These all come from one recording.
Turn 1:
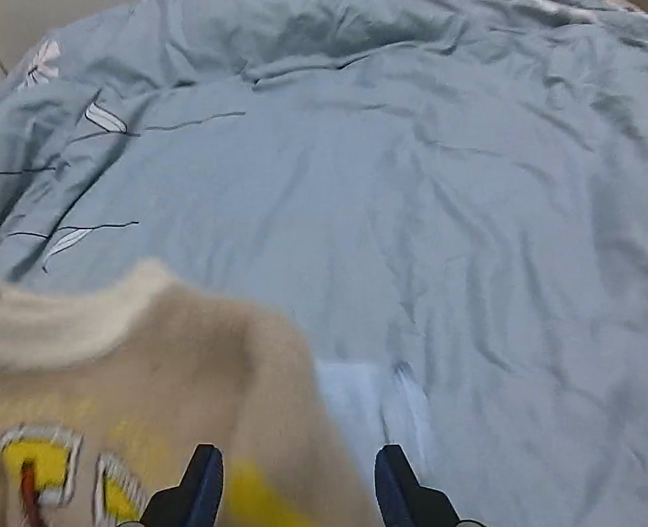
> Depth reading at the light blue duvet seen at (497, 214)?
Approx. 11.5 inches.
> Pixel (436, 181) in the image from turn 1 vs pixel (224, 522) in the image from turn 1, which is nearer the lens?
Pixel (224, 522) in the image from turn 1.
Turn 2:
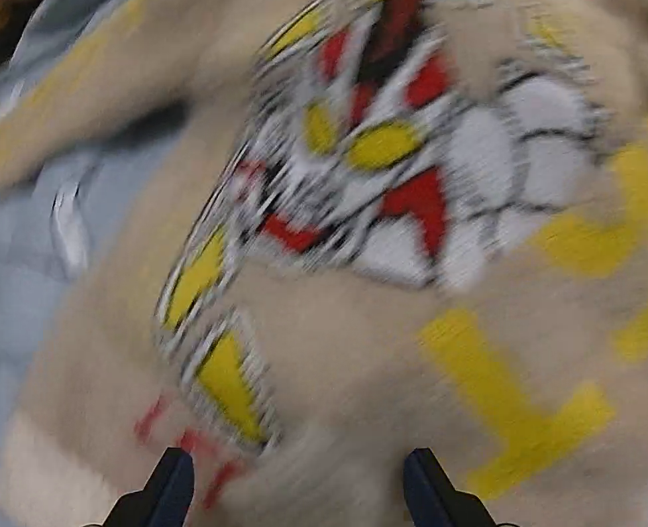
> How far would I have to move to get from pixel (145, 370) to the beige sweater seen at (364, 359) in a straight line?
Approx. 4.0 inches.
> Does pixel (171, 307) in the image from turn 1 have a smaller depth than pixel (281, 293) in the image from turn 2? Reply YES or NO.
NO.
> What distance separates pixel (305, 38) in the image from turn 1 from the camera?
Approx. 19.6 inches.
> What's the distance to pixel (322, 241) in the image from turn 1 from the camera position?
Approx. 12.5 inches.
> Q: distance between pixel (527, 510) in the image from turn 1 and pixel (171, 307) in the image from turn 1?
Approx. 8.4 inches.
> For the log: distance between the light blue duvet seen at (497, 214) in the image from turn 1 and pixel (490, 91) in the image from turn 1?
Approx. 7.6 inches.
